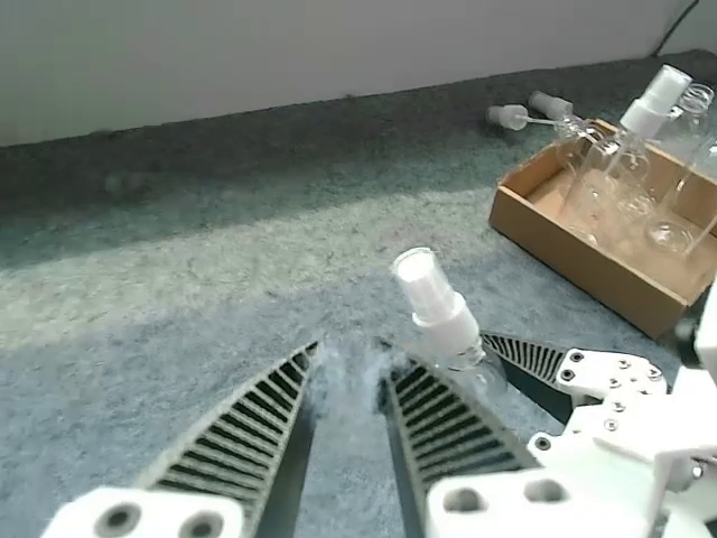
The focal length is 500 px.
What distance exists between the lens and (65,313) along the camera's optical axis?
0.339 meters

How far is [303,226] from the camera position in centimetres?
39.7

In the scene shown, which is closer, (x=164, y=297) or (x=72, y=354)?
(x=72, y=354)

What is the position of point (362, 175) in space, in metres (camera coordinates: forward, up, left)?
(0.438, 0.080, -0.003)

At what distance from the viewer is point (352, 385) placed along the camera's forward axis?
4.57 inches

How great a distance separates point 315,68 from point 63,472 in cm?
40.6

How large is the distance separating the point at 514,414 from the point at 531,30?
451 millimetres

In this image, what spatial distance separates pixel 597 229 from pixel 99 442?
37.7 cm

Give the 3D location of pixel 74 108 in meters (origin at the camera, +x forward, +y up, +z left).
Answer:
(0.453, 0.142, 0.253)

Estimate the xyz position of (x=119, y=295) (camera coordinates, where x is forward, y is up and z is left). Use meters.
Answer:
(0.350, -0.019, 0.165)

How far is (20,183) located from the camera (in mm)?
415

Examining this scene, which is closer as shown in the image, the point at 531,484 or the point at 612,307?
the point at 531,484

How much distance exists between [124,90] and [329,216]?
22.8 centimetres

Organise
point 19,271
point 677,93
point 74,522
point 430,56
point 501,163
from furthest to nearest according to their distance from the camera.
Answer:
1. point 430,56
2. point 501,163
3. point 19,271
4. point 677,93
5. point 74,522

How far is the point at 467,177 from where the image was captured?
443 millimetres

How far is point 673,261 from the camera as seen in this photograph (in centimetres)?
38.8

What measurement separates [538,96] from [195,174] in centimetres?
34.4

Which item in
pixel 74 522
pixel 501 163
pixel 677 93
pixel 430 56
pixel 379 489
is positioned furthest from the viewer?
pixel 430 56

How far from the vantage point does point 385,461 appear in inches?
11.29

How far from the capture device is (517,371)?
224 mm

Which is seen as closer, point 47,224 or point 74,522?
point 74,522

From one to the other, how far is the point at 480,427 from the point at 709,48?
0.774 meters

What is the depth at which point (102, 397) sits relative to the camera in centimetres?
30.3
